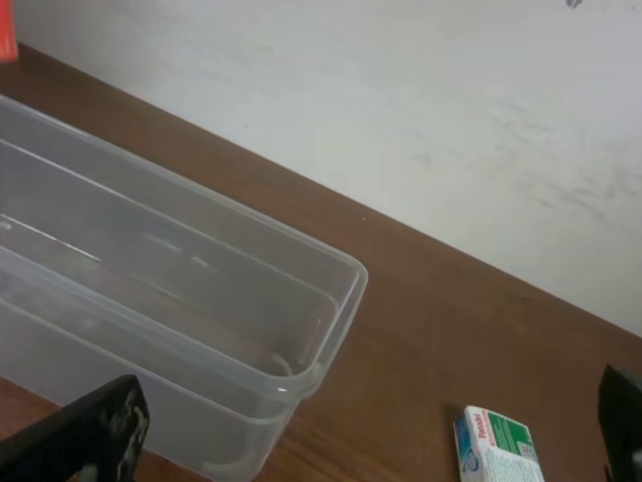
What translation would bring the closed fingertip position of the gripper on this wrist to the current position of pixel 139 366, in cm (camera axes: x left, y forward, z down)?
(9.3, 11.8, 2.5)

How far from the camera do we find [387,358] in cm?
37.7

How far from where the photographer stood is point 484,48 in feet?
1.694

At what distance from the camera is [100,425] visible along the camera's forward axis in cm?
7.7

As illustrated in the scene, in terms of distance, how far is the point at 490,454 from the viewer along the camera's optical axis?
0.912 ft

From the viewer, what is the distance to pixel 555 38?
1.603 ft

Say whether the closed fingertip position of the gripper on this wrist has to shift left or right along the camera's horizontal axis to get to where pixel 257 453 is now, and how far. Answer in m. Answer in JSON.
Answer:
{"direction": "left", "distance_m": 0.040}

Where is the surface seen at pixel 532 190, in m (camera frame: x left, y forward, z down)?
(-0.285, 0.562, -0.068)

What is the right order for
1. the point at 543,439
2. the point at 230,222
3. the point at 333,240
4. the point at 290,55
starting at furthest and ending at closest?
1. the point at 290,55
2. the point at 333,240
3. the point at 543,439
4. the point at 230,222

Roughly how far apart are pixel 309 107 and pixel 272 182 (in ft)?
0.397

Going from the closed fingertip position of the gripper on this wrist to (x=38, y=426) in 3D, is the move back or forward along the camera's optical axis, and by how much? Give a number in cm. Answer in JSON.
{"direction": "back", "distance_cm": 2.3}

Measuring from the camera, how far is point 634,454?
2.82 inches

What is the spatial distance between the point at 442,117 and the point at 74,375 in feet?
1.625

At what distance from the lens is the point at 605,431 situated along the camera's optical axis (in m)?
0.080

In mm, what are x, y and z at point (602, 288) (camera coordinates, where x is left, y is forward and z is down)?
(-402, 588, 68)

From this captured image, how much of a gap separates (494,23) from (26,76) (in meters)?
0.634

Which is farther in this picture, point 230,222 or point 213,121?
point 213,121

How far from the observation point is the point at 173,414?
0.226 m

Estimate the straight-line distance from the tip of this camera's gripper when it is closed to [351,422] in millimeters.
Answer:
232

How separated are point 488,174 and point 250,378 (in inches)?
19.03

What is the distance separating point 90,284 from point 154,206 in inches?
3.10

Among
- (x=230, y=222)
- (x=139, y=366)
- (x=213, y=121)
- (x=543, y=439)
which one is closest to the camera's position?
(x=139, y=366)

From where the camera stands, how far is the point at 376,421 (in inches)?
12.38

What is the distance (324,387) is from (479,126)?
400 millimetres

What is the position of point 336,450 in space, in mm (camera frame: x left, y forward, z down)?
(-10, 284, 137)

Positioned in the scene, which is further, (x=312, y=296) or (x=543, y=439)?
(x=543, y=439)

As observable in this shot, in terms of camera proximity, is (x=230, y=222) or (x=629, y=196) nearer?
(x=230, y=222)
